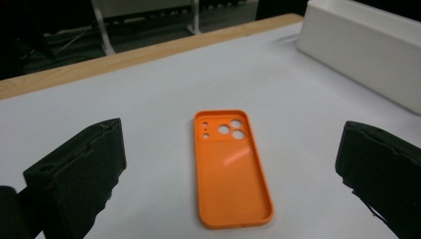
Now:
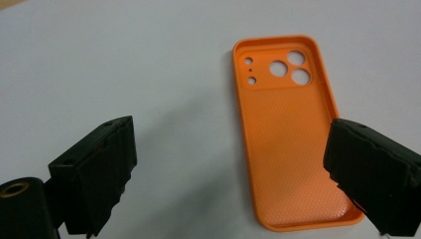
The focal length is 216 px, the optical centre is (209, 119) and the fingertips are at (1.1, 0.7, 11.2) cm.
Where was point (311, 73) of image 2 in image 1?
[245, 132]
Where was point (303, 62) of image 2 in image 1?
[240, 126]
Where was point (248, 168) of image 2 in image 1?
[197, 188]
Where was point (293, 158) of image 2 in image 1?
[229, 182]
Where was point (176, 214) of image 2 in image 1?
[141, 218]
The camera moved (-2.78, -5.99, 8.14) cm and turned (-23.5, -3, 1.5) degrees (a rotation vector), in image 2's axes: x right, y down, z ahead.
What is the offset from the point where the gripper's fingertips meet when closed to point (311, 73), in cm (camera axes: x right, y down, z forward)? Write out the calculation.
In image 1: (245, 132)
Lens distortion: small
Corrected for the turn = (245, 132) rotated by (23.5, 3, -1.5) degrees = (259, 39)
Shift in x = 259 - 311 = -52 px
Pixels from centre = 259 - 209 = 50 px
Depth = (focal length * move right - pixels from centre * move ahead) / shift = (216 * (-2.78) - 50 * 8.14) / (-52) = (-600.48 - 407) / (-52) = -1007.48 / (-52) = 19.4 cm
Right of the camera = (x - centre x) * depth / focal length = (311 - 209) * 19.4 / 216 = 9.2 cm
Down from the camera = (y - centre y) * depth / focal length = (73 - 119) * 19.4 / 216 = -4.1 cm
Offset = (right, down, depth) - fingertips = (9.2, -4.1, 19.4) - (1.1, 0.7, 11.2) = (8.1, -4.8, 8.2) cm
Is that point where the fingertips would close? no
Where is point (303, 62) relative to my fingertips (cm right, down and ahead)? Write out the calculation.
In image 1: (240, 126)
Lens distortion: small
Corrected for the turn = (240, 126) rotated by (23.5, 3, -1.5) degrees = (254, 32)
Shift in x = 254 - 303 = -49 px
Pixels from centre = 254 - 209 = 45 px
Depth = (focal length * move right - pixels from centre * move ahead) / shift = (216 * (-2.78) - 45 * 8.14) / (-49) = (-600.48 - 366.3) / (-49) = -966.78 / (-49) = 19.7 cm
Right of the camera = (x - centre x) * depth / focal length = (303 - 209) * 19.7 / 216 = 8.6 cm
Down from the camera = (y - centre y) * depth / focal length = (62 - 119) * 19.7 / 216 = -5.2 cm
Offset = (right, down, depth) - fingertips = (8.6, -5.2, 19.7) - (1.1, 0.7, 11.2) = (7.5, -5.9, 8.5) cm
Is that point where the fingertips would close? no
